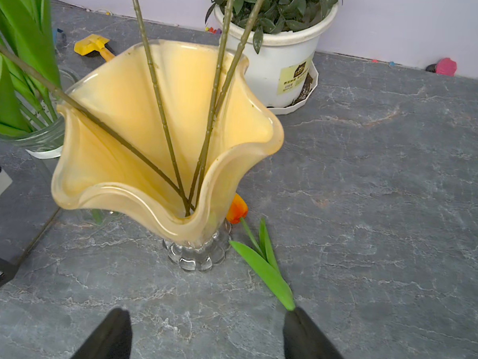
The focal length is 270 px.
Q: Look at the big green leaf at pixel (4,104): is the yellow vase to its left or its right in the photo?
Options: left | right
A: right
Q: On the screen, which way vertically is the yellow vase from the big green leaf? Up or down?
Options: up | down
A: down
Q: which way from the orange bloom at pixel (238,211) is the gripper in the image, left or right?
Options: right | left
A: left
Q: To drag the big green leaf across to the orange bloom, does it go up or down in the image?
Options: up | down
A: down
